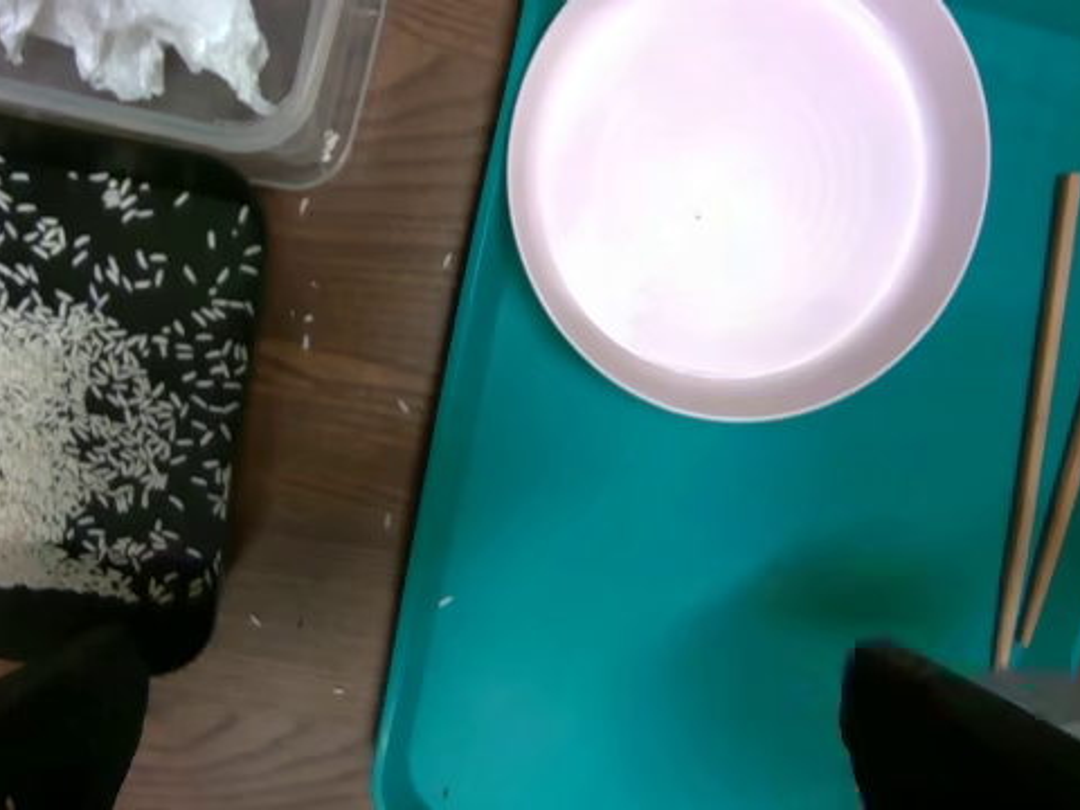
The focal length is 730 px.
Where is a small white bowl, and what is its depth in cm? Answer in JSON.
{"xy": [752, 133], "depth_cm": 28.8}
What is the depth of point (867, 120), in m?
0.290
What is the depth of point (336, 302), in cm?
28.9
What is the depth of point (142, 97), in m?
0.250
